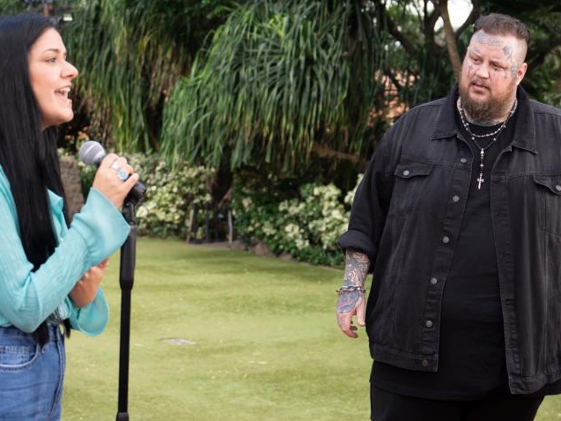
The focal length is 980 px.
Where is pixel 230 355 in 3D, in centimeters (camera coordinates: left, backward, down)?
(37, -722, 107)

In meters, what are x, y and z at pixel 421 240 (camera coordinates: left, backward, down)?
(-0.41, -2.85, 0.09)

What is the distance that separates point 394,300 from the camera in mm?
2887

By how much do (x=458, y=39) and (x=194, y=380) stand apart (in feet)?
26.4

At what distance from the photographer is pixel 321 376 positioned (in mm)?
6635

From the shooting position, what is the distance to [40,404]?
2102 mm

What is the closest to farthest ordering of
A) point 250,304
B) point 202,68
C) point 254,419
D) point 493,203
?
1. point 493,203
2. point 254,419
3. point 250,304
4. point 202,68

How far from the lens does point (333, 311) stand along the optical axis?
9243 mm

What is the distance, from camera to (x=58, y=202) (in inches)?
88.4

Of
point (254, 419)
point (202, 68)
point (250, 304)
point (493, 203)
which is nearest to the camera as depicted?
point (493, 203)

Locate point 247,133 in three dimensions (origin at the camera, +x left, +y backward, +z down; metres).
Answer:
(0.41, -12.04, -0.94)

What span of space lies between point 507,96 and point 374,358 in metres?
0.87

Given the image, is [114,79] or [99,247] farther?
[114,79]

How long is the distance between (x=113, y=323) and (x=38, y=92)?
6.28 meters

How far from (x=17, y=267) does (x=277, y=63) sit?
10001 mm

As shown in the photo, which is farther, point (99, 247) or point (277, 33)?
point (277, 33)

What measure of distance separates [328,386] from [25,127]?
15.0 ft

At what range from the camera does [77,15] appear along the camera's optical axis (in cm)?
1652

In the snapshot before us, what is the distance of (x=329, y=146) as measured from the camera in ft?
41.7

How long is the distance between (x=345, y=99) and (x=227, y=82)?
147 cm

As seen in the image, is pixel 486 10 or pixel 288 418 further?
pixel 486 10

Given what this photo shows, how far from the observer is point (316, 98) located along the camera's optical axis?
11718 millimetres

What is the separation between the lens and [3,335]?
204 cm
